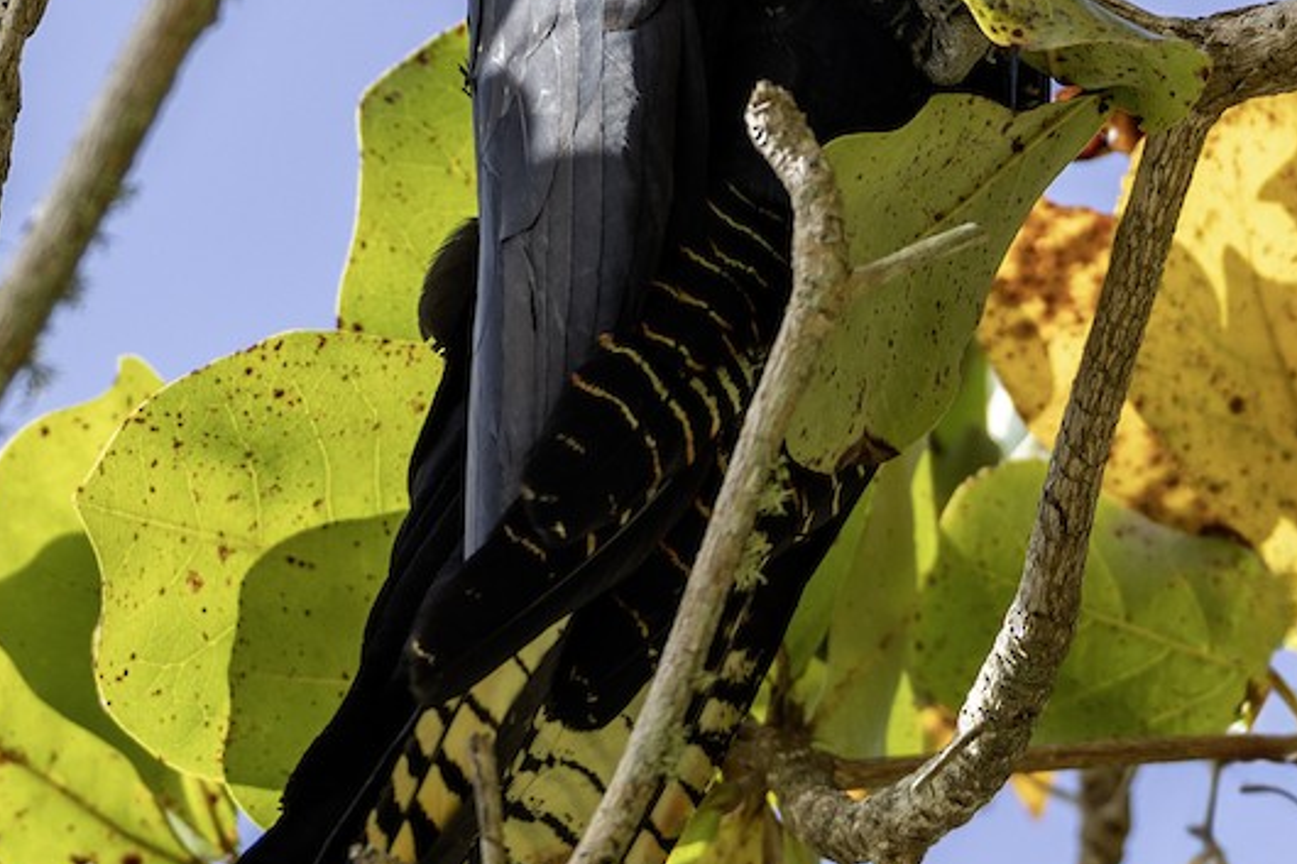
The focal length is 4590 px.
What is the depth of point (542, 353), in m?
1.165
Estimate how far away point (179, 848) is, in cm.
129.2
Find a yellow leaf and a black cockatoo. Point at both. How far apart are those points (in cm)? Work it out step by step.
Yellow leaf: at (1246, 334), depth ≈ 128.3 cm
Black cockatoo: at (644, 280), depth ≈ 118.1 cm
Offset in the image plane ≈ 16.4 cm
Depth offset = 128.3 - 118.1 = 10.2 cm
Straight-line distance = sqrt(offset in the image plane^2 + depth offset^2) = sqrt(16.4^2 + 10.2^2) = 19.3 cm
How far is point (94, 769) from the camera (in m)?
1.278
